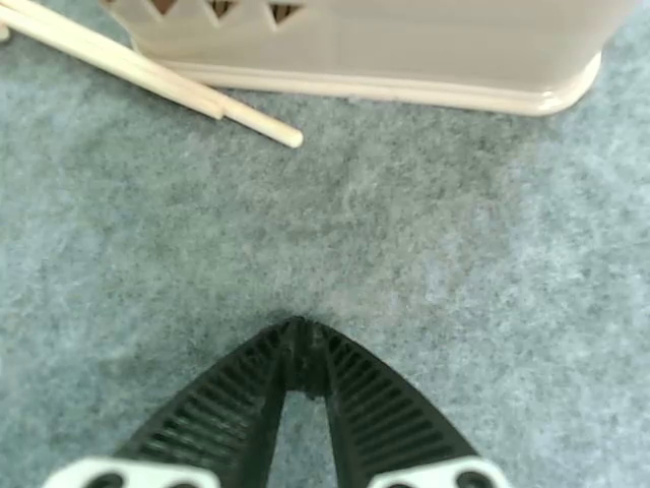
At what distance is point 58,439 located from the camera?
15.0 centimetres

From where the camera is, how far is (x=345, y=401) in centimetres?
9.8

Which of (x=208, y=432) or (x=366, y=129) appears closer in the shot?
(x=208, y=432)

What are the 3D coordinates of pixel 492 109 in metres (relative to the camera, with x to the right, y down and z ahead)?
(0.056, -0.042, 0.151)

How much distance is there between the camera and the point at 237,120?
158mm

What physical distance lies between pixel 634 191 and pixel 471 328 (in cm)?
6.6

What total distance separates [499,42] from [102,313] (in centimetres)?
14.8

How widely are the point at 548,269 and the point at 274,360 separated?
9.0 centimetres

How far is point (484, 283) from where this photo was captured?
144 millimetres

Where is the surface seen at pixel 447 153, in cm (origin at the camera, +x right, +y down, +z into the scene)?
(4.2, -2.8, 15.2)

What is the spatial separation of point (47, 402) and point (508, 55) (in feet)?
0.59

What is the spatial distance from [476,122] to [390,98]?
1.16 inches

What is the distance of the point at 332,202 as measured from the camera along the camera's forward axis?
0.15 metres

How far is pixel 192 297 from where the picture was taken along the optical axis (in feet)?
0.50

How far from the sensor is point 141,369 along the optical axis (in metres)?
0.15

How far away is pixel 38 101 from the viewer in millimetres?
171

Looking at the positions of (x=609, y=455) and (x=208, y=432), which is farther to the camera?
(x=609, y=455)

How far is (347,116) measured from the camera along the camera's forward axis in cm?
15.7

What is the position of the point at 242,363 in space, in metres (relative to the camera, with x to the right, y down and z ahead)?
(-0.018, 0.029, 0.109)

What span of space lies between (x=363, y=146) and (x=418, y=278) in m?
0.05
